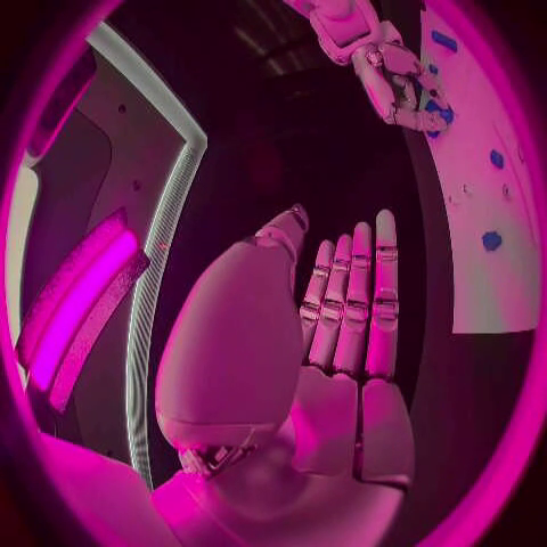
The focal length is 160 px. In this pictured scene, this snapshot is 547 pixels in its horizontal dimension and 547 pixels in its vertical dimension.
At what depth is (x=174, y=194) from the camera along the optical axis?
4.353 ft

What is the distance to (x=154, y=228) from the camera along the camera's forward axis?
119.5cm

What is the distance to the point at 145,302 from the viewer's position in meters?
1.117

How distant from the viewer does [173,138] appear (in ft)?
4.128

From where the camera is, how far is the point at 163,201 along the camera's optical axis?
125.1cm

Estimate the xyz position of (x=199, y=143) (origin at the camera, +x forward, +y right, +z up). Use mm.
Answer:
(1504, -933, 1284)

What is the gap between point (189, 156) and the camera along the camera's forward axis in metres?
1.425

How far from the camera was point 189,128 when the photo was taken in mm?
1382

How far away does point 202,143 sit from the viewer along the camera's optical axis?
1.524m

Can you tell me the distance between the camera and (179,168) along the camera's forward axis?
1348 mm
